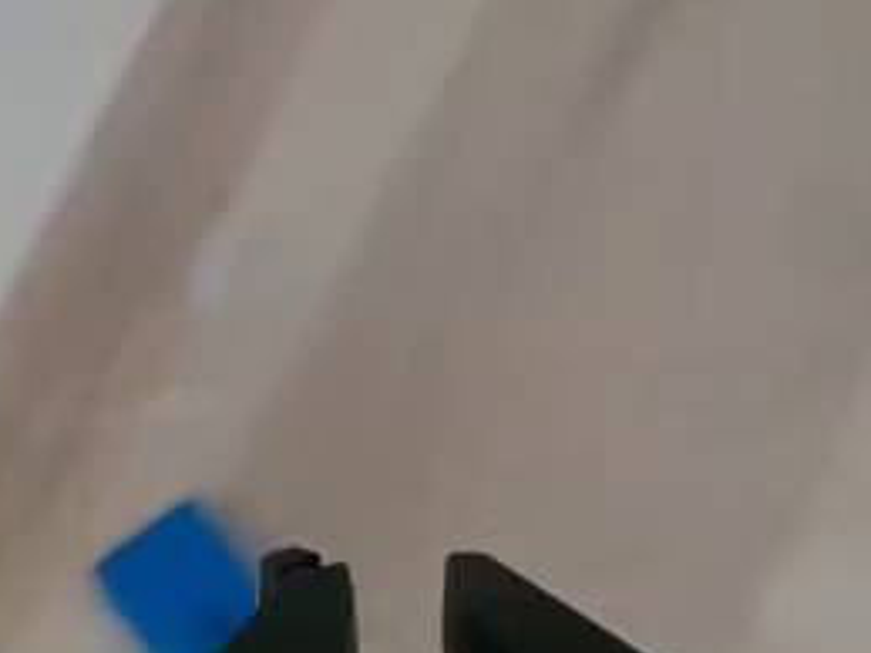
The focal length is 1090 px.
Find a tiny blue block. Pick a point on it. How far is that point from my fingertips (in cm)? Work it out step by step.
Where the fingertips would meet: pixel (392, 588), depth ~ 11.0 cm
Tiny blue block: pixel (176, 590), depth ~ 17.7 cm
Ahead = object depth - fingertip depth = 17.7 - 11.0 = 6.7 cm
Right of the fingertips ~ -2.9 cm
Down from the fingertips ~ 1.2 cm
Straight-line distance = sqrt(ahead**2 + right**2 + down**2) = sqrt(6.7**2 + (-2.9)**2 + 1.2**2) = 7.4 cm
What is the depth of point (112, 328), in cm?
18.0
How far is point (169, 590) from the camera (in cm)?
17.7
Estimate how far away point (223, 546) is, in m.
0.18
